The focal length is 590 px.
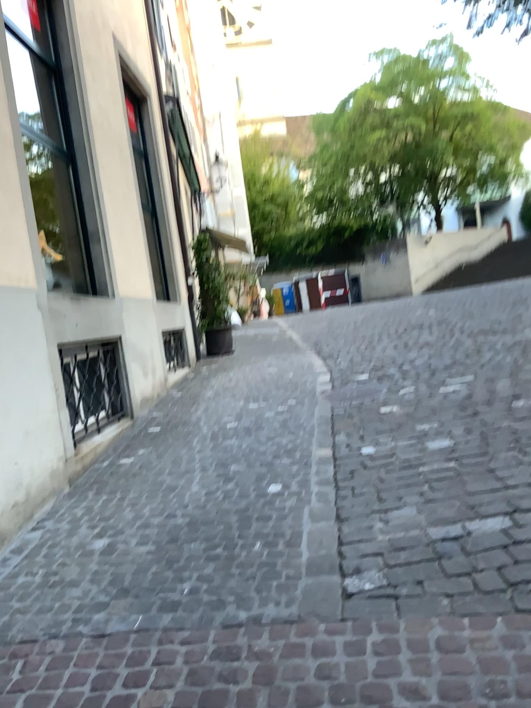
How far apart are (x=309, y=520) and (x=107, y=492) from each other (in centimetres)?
156

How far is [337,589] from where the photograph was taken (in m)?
2.38

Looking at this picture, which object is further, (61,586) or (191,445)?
(191,445)

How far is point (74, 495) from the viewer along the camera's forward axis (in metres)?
3.97

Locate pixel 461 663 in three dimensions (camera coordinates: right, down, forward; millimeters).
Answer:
(621, 998, 1845)

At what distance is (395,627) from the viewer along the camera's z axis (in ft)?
6.77

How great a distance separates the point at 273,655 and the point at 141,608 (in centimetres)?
69

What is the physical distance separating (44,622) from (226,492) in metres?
1.37

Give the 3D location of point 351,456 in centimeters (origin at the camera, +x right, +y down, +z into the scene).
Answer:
(58, 74, 393)

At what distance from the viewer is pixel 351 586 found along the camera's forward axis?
7.80ft

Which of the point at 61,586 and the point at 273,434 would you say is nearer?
the point at 61,586

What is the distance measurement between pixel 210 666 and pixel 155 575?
75 centimetres

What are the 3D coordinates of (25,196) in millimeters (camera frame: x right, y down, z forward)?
(-1644, -1030, 4031)

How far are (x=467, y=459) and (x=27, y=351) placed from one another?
2836 millimetres

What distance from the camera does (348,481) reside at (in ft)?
11.4

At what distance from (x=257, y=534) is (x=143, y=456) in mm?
1915

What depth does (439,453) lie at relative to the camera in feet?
12.1

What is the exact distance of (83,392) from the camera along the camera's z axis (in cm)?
475

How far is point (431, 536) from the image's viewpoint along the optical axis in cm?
267

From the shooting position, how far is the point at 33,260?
398cm
